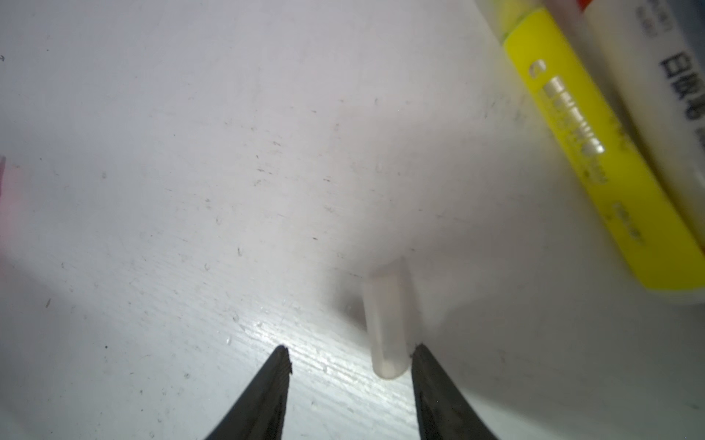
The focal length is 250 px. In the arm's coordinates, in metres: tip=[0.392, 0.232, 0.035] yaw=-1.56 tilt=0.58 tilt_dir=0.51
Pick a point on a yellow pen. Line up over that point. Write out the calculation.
Yellow pen: pixel (584, 127)
Spot straight below the gripper: (362, 333)
Error right in the picture ≈ 0.079 m
Error up in the picture ≈ 0.077 m
Picture right, in the arm's axes = (cos(yaw), sin(yaw)) = (cos(-1.56), sin(-1.56)) = (0.011, -1.000)
Picture up, in the arm's axes = (-sin(yaw), cos(yaw)) = (1.000, 0.011)
Move = error right × picture right + error up × picture up = 0.079 × (0.011, -1.000) + 0.077 × (1.000, 0.011) = (0.078, -0.078) m
New position = tip + move = (0.392, 0.232) + (0.078, -0.078) = (0.470, 0.154) m
Length of the move = √(0.078² + (-0.078)²) = 0.110 m
Already lined up (within 0.02 m)? 0.110 ≥ 0.02, so no
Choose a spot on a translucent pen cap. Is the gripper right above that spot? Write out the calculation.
Translucent pen cap: pixel (500, 19)
Spot straight below the gripper: (362, 333)
Error right in the picture ≈ 0.056 m
Error up in the picture ≈ 0.120 m
Picture right, in the arm's axes = (cos(yaw), sin(yaw)) = (cos(-1.56), sin(-1.56)) = (0.011, -1.000)
Picture up, in the arm's axes = (-sin(yaw), cos(yaw)) = (1.000, 0.011)
Move = error right × picture right + error up × picture up = 0.056 × (0.011, -1.000) + 0.120 × (1.000, 0.011) = (0.121, -0.055) m
New position = tip + move = (0.392, 0.232) + (0.121, -0.055) = (0.513, 0.177) m
Length of the move = √(0.121² + (-0.055)²) = 0.133 m
Lined up (within 0.02 m)? 0.133 ≥ 0.02, so no
